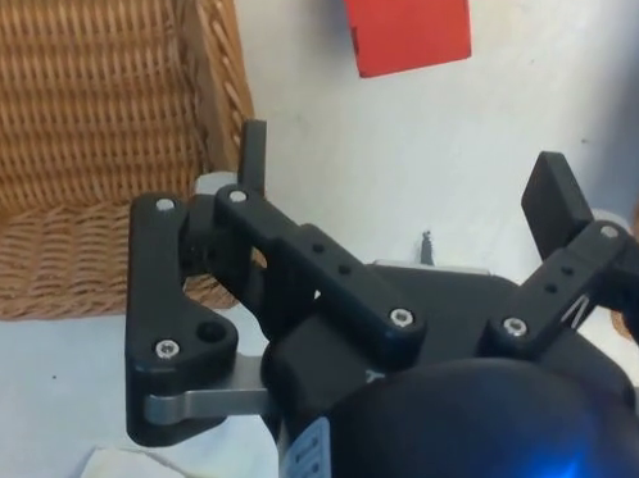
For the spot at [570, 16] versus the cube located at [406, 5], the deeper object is the spot at [570, 16].
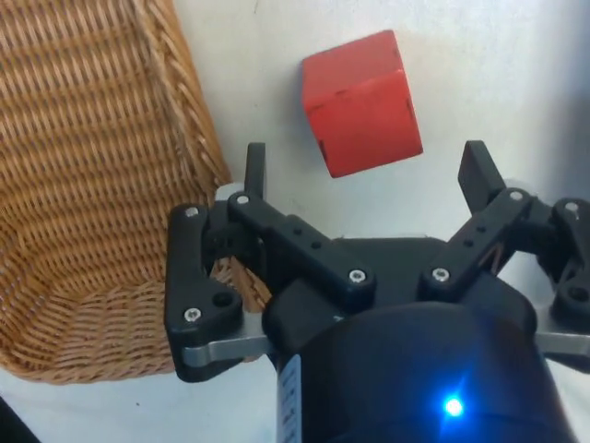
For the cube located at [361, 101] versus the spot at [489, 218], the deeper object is the cube located at [361, 101].
